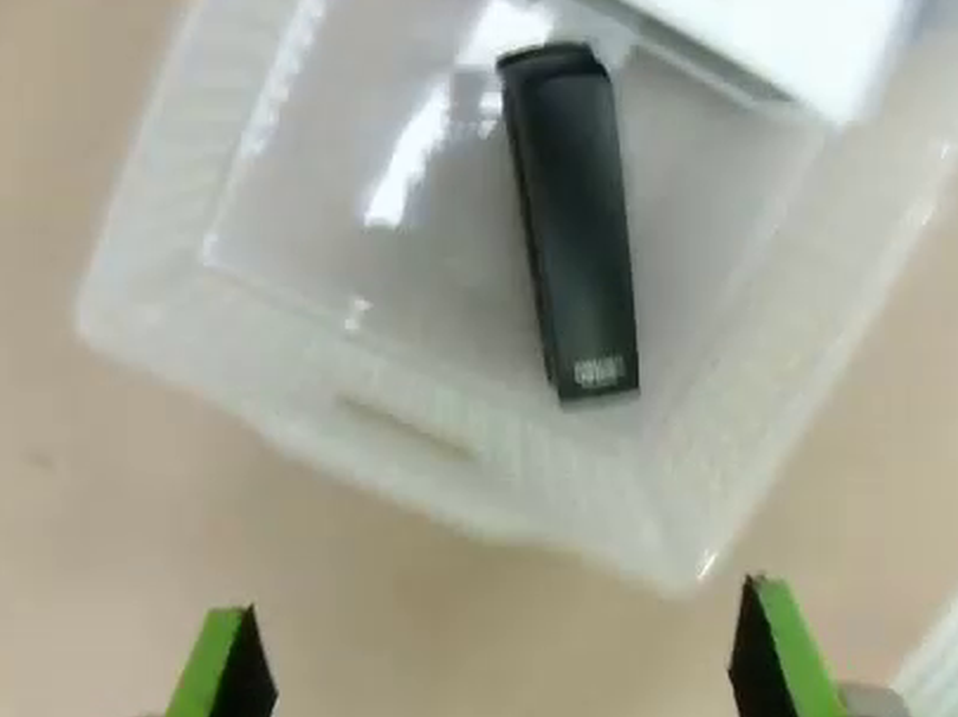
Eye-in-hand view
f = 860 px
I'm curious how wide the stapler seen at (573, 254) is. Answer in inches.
Something like 1.3 inches.
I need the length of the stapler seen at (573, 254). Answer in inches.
4.7 inches.
